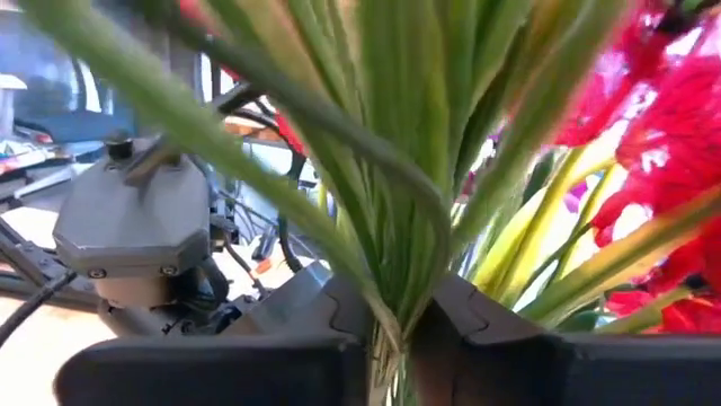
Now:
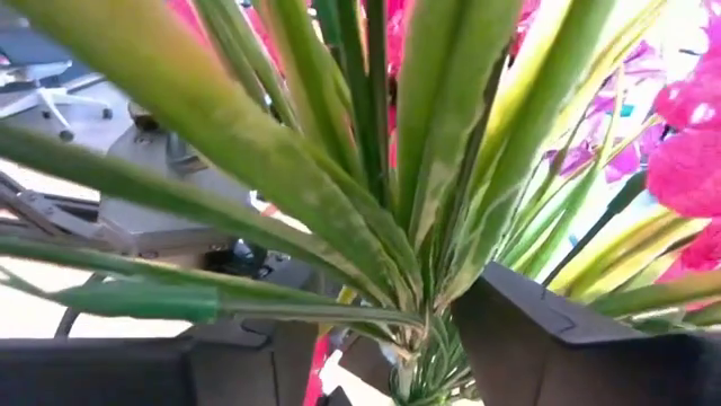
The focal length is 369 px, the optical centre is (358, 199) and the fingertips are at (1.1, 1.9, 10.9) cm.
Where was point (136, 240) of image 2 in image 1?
[83, 255]
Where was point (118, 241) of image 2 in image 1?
[69, 259]
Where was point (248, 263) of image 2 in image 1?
[210, 301]
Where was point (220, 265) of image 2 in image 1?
[181, 302]
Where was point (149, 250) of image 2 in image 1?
[96, 268]
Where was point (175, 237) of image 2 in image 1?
[126, 254]
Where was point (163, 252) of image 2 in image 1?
[113, 270]
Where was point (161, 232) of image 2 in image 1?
[112, 249]
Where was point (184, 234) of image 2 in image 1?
[135, 251]
